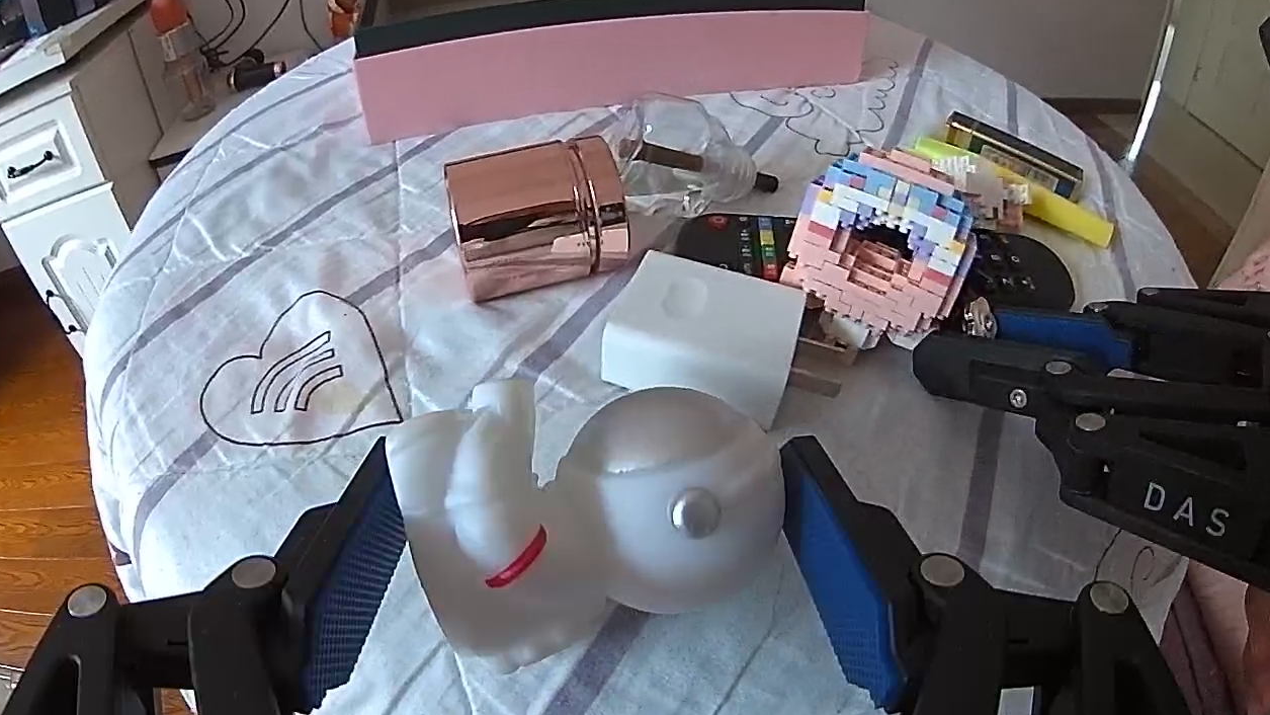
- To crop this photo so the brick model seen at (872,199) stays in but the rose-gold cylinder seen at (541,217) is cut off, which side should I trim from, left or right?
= left
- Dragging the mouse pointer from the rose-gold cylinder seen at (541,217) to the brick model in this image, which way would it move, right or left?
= right
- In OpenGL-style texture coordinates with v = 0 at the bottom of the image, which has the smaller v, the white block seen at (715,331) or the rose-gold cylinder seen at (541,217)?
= the white block
